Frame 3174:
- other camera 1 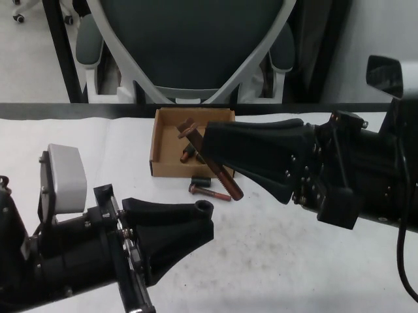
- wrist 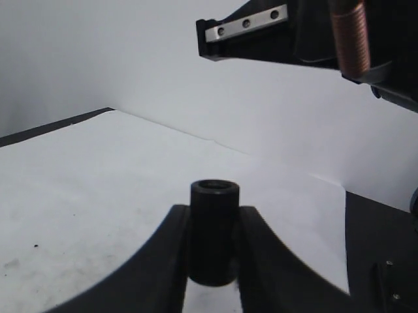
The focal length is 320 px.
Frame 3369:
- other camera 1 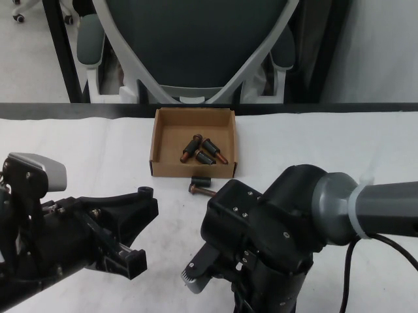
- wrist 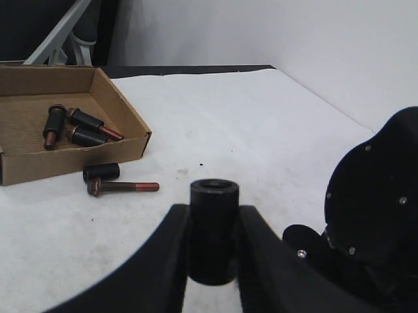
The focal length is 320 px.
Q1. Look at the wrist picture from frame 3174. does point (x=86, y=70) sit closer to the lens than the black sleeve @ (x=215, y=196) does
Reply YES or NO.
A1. NO.

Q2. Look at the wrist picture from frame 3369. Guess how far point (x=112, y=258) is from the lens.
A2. Approximately 11.1 inches.

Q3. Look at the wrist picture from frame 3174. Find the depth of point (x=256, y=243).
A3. Approximately 3.5 inches.

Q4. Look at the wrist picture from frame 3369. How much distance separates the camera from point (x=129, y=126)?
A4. Approximately 15.8 inches.

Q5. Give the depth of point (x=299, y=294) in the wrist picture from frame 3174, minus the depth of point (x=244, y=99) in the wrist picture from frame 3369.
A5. -22.6 inches.

